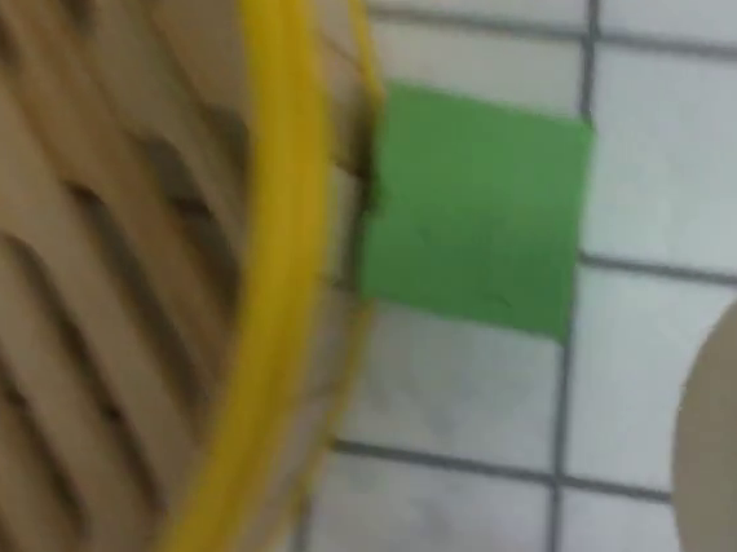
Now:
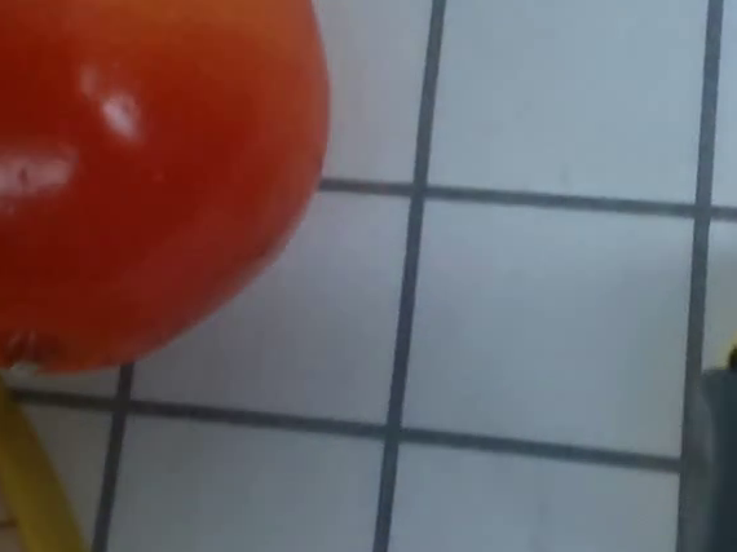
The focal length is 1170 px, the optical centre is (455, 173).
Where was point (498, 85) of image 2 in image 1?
out of view
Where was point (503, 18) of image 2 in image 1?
out of view
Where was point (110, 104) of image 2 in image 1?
out of view
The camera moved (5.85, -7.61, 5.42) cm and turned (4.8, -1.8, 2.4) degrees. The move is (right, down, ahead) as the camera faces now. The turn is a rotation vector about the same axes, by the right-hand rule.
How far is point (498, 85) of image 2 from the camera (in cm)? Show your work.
Same point in image 1: out of view, so can't triangulate
Depth by eye ≈ 20.4 cm
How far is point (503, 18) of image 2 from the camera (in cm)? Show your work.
Same point in image 1: out of view, so can't triangulate
Depth by eye ≈ 20.7 cm
